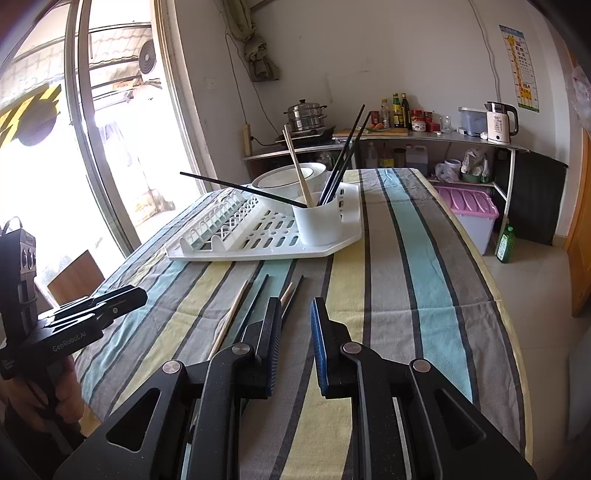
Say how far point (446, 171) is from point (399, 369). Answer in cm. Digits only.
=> 159.9
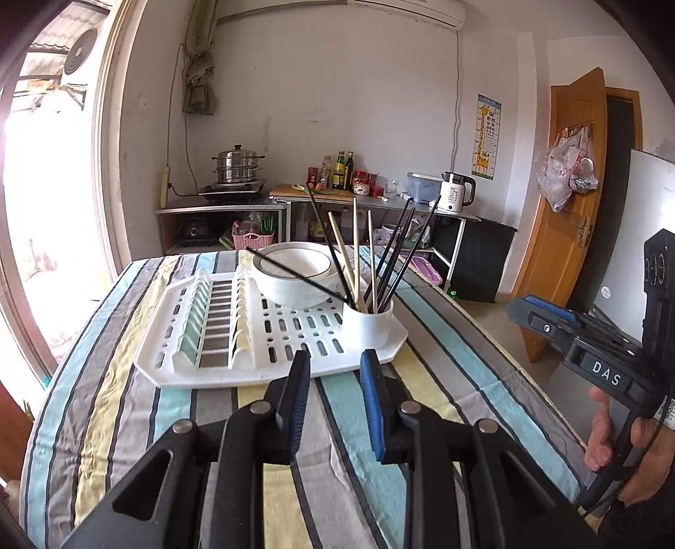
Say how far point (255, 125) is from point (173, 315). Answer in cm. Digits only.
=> 151.9
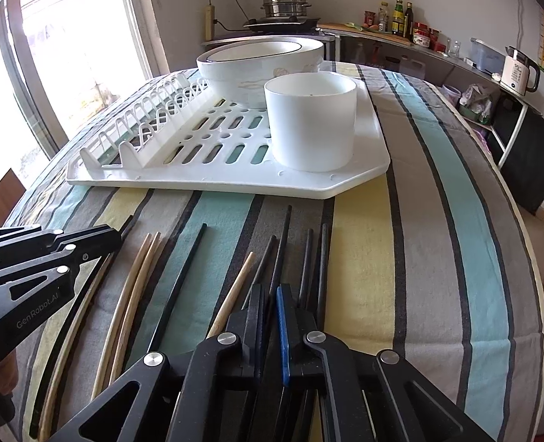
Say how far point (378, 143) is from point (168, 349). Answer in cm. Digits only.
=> 21.6
